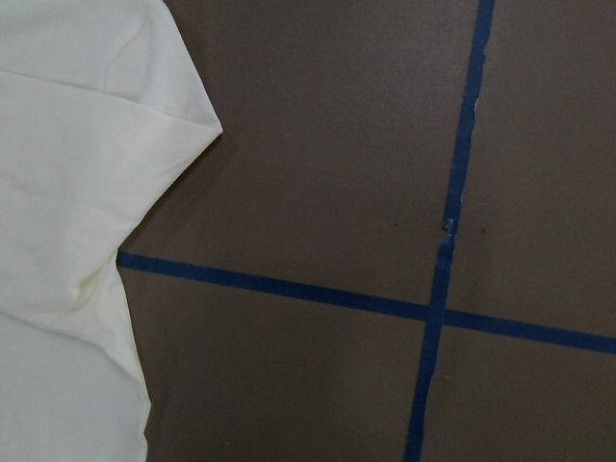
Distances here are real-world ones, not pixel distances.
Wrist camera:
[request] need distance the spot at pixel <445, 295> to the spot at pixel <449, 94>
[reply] Roughly 129 millimeters.
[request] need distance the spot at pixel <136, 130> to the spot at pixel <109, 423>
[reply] Roughly 188 millimeters.
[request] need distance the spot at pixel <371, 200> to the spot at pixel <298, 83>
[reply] Roughly 91 millimeters.
